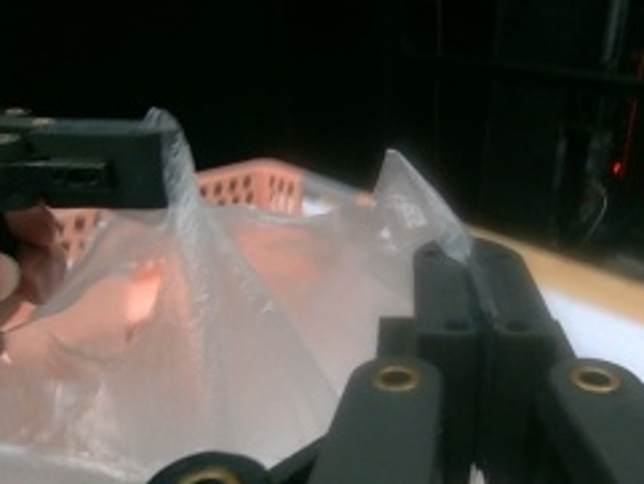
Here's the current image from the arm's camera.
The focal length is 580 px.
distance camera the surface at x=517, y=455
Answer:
7.7 cm.
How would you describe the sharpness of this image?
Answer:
Soft and somewhat blurry
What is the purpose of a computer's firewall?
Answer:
A firewall monitors network traffic and blocks connections that its security rules do not permit.
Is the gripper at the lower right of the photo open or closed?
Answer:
Closed, pinching thin plastic
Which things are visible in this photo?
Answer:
Clear plastic, an orange perforated basket, black grippers, part of a hand
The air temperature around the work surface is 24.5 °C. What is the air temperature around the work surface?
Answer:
The air temperature around the work surface is 24.5 °C.
